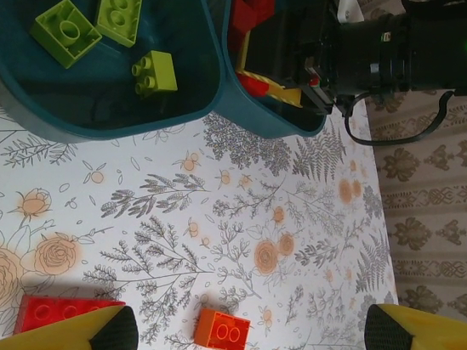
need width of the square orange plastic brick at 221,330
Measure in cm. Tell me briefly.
Just about 3.1 centimetres.
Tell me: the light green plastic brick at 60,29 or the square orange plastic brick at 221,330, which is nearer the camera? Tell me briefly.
The light green plastic brick, it seems.
